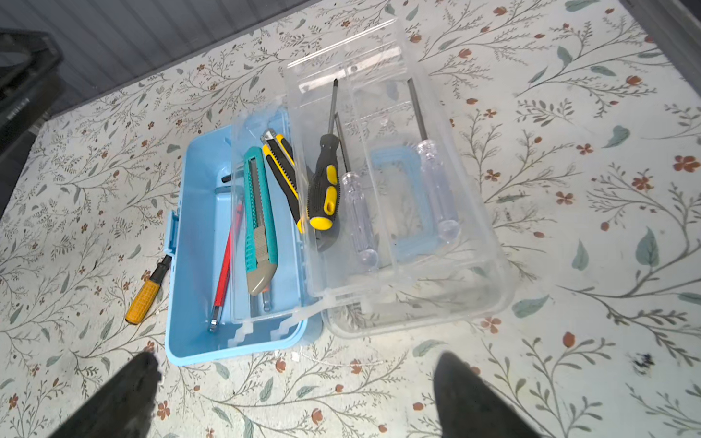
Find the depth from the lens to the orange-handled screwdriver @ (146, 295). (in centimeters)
40.9 cm.

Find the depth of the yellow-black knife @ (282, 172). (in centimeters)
33.1 cm.

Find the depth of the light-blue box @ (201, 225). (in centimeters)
41.1 cm.

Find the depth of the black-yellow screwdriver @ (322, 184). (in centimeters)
26.1 cm.

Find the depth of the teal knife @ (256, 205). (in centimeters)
32.9 cm.

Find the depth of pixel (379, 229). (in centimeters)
25.4 cm.

